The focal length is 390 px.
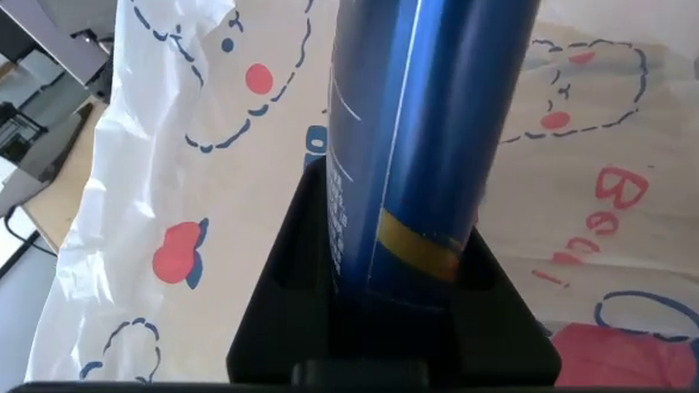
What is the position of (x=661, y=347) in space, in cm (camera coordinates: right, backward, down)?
(9.3, -11.9, 4.5)

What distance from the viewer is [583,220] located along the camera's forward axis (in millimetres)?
154

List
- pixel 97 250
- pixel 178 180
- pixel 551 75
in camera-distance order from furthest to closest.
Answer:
pixel 551 75 → pixel 178 180 → pixel 97 250

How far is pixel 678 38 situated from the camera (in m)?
0.168

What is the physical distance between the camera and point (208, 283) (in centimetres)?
17.3

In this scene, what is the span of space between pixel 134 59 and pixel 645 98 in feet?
0.699

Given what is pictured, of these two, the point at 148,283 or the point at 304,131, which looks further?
the point at 304,131

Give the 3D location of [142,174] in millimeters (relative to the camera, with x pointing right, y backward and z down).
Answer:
(-82, -153, -9)

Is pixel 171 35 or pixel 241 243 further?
pixel 241 243

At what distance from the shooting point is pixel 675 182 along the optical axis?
0.480 feet

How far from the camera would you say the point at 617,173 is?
159 millimetres

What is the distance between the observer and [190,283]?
0.169m

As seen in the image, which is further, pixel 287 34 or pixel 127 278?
pixel 287 34

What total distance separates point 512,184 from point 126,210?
0.535ft

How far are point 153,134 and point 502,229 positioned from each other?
0.150m

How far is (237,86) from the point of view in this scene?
18.2cm

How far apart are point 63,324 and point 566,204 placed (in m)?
0.191

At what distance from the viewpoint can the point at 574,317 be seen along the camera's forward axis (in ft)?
0.446

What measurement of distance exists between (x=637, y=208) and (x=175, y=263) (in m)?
0.184

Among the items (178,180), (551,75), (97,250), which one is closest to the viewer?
(97,250)

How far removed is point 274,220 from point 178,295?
2.09 inches

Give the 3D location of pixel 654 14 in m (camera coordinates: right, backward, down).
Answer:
(0.134, -0.172, -0.080)

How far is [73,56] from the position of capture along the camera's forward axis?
0.796m
